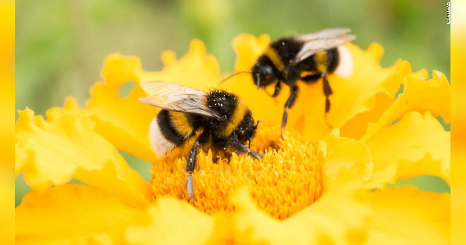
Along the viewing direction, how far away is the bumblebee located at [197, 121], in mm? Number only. 125
